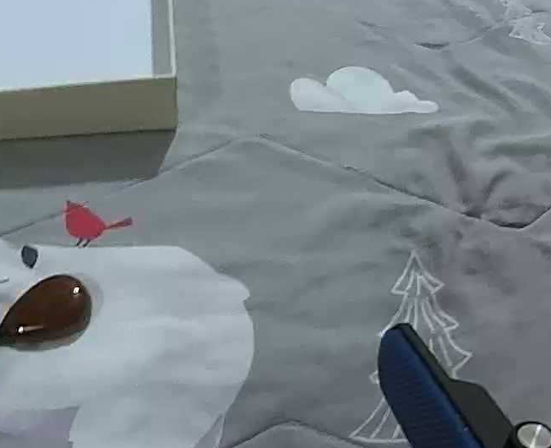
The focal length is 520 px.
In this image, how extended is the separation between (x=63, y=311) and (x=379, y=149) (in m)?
0.165

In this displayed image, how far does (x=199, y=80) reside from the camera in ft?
0.872

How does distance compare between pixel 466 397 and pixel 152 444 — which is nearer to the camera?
pixel 466 397

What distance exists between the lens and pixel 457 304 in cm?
21.4

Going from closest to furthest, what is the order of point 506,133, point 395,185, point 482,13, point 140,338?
1. point 140,338
2. point 395,185
3. point 506,133
4. point 482,13

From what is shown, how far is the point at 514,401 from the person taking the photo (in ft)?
0.633

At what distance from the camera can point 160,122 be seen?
236 mm

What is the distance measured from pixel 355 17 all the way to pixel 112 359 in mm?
250

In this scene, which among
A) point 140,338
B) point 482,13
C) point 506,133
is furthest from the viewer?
point 482,13

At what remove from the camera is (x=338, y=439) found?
0.179 meters

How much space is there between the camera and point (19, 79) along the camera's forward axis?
0.251m

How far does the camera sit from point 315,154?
24.7 centimetres

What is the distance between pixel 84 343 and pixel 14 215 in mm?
69

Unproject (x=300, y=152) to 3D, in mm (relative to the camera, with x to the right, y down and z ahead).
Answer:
(12, -34, 247)

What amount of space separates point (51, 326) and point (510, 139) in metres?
0.249

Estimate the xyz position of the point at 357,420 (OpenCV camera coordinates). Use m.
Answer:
(0.033, 0.073, 0.183)

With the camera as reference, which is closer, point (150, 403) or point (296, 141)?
point (150, 403)

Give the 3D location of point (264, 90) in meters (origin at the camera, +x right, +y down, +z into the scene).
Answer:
(-0.005, -0.069, 0.267)

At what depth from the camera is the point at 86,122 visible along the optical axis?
227mm

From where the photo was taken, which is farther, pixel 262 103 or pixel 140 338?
pixel 262 103

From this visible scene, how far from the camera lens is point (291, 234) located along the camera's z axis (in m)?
0.222

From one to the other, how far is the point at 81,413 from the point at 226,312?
0.220 feet

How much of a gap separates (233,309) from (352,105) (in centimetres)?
13.1
